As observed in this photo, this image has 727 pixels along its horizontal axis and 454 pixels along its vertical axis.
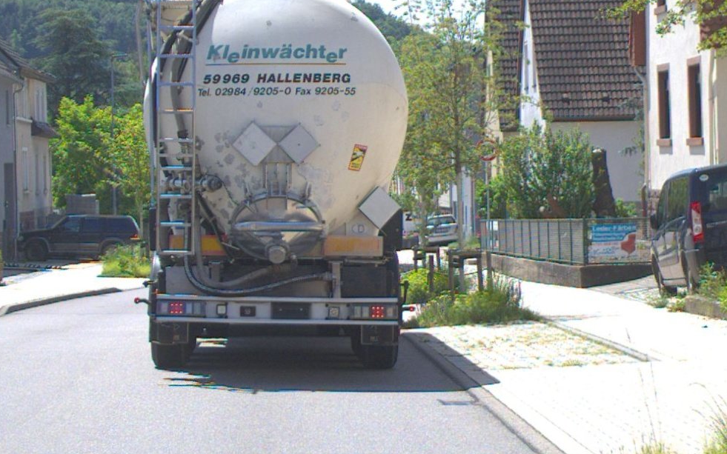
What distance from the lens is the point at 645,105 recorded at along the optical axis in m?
67.7

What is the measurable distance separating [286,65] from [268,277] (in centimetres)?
195

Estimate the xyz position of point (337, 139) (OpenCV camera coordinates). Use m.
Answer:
(-0.24, -0.79, 23.11)

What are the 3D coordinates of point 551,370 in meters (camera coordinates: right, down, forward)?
(1.84, 1.40, 24.83)

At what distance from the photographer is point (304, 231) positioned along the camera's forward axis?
75.0 ft

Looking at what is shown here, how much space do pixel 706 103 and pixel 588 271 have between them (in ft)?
15.0

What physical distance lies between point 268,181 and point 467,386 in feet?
8.75

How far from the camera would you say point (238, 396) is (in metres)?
21.9

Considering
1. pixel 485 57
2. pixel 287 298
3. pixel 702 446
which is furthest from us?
pixel 485 57

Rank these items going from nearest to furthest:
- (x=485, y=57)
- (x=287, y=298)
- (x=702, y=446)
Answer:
1. (x=702, y=446)
2. (x=287, y=298)
3. (x=485, y=57)

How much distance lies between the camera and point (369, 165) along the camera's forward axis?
2341 cm

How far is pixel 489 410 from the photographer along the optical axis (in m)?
20.4

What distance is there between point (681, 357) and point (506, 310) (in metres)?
10.5

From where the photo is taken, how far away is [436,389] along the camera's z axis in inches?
913

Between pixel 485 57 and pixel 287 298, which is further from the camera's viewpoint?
pixel 485 57

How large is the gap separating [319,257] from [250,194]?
92cm

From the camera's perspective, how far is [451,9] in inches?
1460

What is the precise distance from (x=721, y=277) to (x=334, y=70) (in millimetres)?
11830

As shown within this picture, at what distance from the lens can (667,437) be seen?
1731 cm

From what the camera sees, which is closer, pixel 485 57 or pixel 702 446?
pixel 702 446

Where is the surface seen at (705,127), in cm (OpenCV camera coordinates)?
(695, -201, 5180)

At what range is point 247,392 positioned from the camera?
74.5 ft
